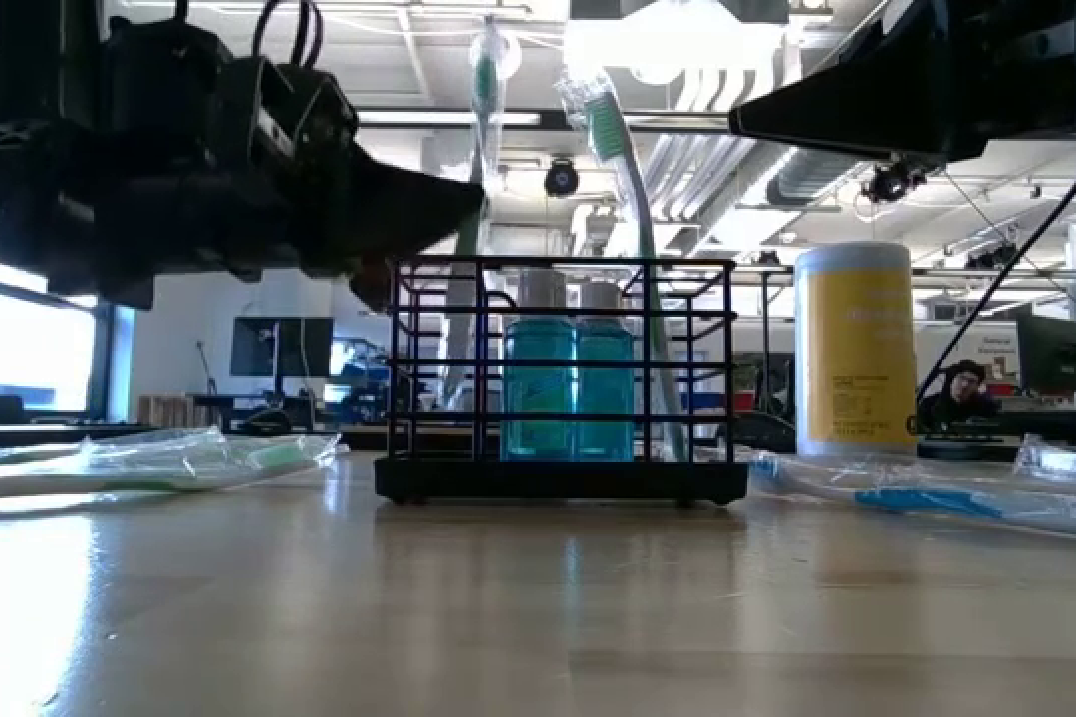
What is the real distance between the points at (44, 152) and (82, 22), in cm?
10.7
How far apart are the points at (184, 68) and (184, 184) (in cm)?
6.9
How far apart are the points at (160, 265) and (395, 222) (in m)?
0.139
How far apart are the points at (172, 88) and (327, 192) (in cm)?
12.1
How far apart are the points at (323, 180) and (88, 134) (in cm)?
14.5
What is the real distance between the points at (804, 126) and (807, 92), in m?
0.013
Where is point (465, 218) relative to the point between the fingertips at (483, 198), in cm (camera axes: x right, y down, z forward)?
-1.0, 1.0, 0.3
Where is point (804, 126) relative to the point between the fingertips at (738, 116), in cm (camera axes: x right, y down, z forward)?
2.0, 1.1, -1.9
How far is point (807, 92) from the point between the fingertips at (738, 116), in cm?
3.0
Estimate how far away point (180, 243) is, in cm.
34.0
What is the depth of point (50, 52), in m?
0.357
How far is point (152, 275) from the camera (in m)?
0.379
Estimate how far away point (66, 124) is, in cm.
33.3
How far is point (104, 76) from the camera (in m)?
0.363
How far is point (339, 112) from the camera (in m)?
0.375
